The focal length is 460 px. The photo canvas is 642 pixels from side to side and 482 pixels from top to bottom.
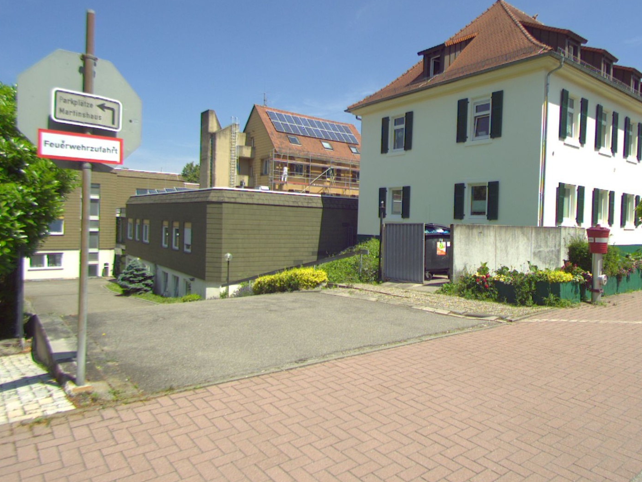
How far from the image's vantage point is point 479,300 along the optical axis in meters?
8.72

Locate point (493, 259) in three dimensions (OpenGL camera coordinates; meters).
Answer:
(4.31, -0.45, -11.09)

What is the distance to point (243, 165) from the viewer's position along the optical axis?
49.4 meters

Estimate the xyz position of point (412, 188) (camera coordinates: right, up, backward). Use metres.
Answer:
(4.56, 2.48, -22.22)

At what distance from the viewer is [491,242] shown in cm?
1101

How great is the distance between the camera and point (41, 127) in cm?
368

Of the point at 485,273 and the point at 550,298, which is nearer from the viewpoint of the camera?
the point at 550,298

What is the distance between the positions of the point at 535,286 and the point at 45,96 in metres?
7.71

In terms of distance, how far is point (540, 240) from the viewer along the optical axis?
12.4 m

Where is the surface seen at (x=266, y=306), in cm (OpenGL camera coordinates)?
(-95, -112, -819)

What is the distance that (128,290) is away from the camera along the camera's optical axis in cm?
2994

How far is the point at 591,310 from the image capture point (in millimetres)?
7383

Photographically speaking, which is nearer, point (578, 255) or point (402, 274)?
point (578, 255)

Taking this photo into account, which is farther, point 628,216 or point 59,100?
point 628,216

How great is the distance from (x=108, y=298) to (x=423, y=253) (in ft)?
75.5

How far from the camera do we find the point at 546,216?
17.1m

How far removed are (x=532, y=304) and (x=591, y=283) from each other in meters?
1.30

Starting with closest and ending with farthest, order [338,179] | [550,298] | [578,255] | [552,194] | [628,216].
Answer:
[550,298] < [578,255] < [552,194] < [628,216] < [338,179]

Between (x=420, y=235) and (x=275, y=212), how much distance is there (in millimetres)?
14626

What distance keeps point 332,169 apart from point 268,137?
7616 mm

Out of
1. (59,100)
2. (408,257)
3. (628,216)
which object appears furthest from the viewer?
(628,216)

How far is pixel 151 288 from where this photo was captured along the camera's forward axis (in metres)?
31.7

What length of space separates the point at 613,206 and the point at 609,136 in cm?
315
